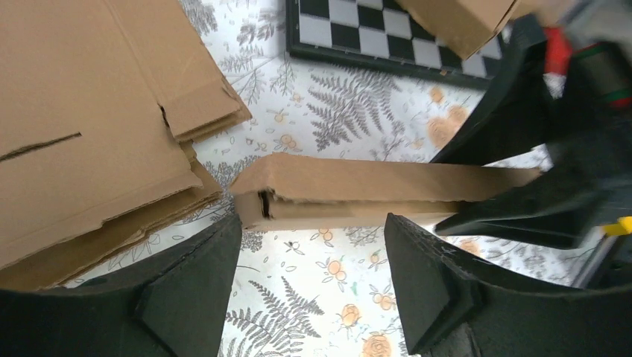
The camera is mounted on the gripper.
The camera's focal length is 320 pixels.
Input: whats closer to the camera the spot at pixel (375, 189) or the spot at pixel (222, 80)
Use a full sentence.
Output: Out of the spot at pixel (375, 189) and the spot at pixel (222, 80), closest to the camera is the spot at pixel (375, 189).
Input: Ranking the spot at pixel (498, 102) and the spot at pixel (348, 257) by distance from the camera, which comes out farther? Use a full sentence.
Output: Comparing how far the spot at pixel (498, 102) and the spot at pixel (348, 257) are from the camera, the farther is the spot at pixel (348, 257).
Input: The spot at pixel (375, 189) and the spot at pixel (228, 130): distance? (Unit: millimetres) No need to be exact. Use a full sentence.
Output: Measured point to point, the spot at pixel (375, 189) and the spot at pixel (228, 130) are 184 mm apart.
